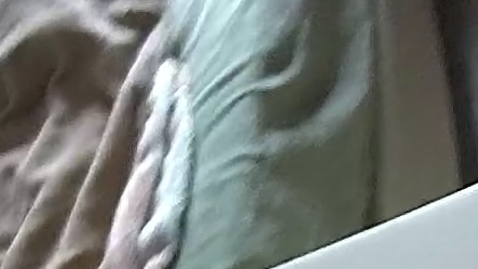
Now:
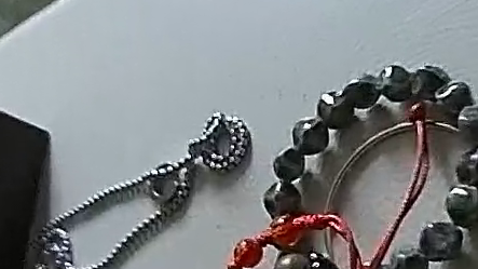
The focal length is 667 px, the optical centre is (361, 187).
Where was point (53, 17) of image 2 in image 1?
[400, 234]
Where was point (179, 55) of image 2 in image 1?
out of view
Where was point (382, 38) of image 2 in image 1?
out of view
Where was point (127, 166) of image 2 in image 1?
out of view
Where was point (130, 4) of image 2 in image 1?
out of view
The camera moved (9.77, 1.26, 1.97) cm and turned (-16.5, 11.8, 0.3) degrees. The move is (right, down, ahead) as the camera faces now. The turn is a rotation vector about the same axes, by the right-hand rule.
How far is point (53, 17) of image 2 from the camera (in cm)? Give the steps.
Match in image 1: (400, 234)
Lens distortion: too large to triangulate
Depth ≈ 27.8 cm
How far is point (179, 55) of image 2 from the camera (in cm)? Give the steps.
Match in image 1: out of view, so can't triangulate
Depth ≈ 22.2 cm
